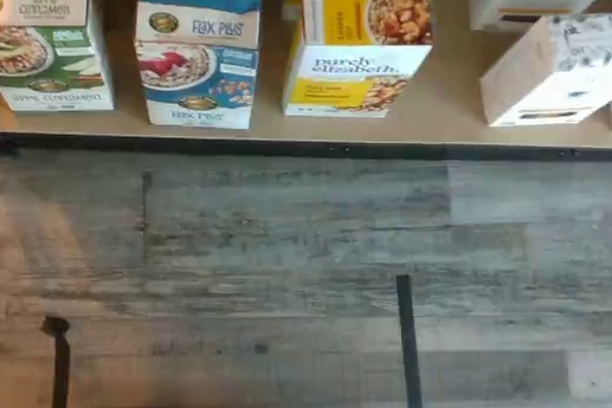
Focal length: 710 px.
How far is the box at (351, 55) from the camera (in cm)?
73.6
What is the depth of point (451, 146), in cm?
92.5
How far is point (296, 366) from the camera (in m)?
0.93
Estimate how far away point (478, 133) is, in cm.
92.1
